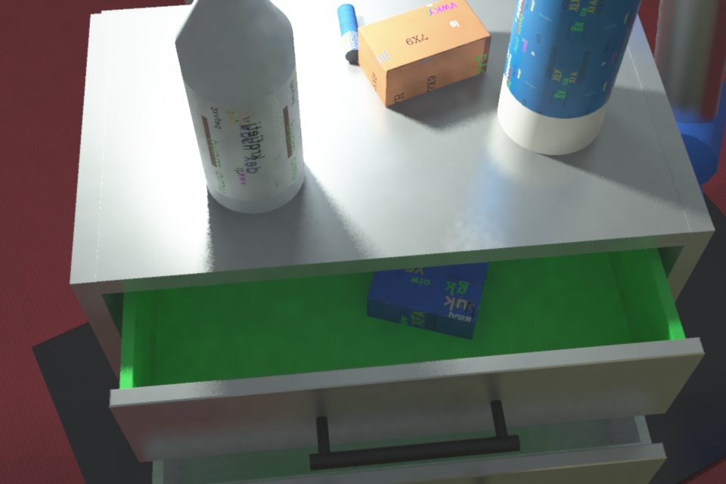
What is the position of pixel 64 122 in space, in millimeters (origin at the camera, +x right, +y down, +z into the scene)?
(-722, -288, 2329)

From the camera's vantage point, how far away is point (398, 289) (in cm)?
72.7

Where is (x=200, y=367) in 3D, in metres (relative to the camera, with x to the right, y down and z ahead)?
(-0.122, 0.095, 0.723)

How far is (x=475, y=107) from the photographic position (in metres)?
0.711

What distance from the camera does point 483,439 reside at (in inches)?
25.09

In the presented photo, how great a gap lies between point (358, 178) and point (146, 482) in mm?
548

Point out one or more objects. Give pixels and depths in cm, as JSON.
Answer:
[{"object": "battery", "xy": [349, 31], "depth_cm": 73.3}]

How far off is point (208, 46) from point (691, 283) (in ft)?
2.760

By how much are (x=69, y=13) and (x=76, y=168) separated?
0.521 metres

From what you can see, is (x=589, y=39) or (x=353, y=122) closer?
(x=589, y=39)

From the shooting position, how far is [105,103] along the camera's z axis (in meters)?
0.712

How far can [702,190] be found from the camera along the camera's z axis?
1237 millimetres

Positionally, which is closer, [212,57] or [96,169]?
[212,57]

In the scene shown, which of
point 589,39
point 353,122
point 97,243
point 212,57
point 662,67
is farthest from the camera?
point 662,67

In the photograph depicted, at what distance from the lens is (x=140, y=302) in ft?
2.240

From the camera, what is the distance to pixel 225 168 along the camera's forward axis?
619 mm

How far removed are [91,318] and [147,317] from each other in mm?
51

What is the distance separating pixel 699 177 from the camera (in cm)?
111.3
